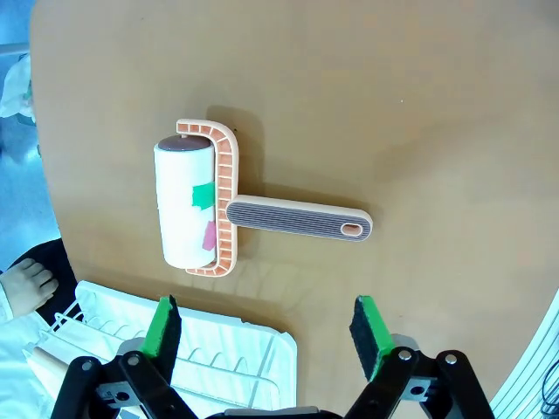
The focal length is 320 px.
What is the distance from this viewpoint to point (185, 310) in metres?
0.325

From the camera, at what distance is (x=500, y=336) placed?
272 millimetres

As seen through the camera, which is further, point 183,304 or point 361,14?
point 183,304

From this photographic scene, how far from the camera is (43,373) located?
0.833ft

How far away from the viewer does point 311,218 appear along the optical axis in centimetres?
23.3

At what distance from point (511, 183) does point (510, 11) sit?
0.452 feet

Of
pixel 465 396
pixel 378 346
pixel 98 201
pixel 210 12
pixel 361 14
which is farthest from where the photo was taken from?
pixel 98 201

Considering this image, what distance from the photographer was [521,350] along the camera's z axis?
10.80 inches

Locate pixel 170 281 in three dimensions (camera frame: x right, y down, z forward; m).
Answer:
(-0.126, 0.077, 0.346)

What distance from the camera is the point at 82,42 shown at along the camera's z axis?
0.238 metres

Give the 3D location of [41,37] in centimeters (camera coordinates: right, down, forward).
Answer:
(-27.0, -20.1, 24.2)

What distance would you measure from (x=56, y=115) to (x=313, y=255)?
0.322 m

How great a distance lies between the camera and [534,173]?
19.7 cm

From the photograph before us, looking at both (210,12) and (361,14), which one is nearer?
(361,14)

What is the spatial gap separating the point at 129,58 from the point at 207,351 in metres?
0.318

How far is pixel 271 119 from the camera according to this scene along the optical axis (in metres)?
0.236

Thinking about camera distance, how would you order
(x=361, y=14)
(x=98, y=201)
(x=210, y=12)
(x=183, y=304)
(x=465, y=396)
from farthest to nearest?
(x=183, y=304), (x=98, y=201), (x=210, y=12), (x=361, y=14), (x=465, y=396)

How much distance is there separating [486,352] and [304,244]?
0.254 m

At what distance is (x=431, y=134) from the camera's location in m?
0.211

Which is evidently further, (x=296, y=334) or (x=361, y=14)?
(x=296, y=334)

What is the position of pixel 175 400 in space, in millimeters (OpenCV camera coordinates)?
(-29, 52, 74)

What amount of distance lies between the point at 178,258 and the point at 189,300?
127mm
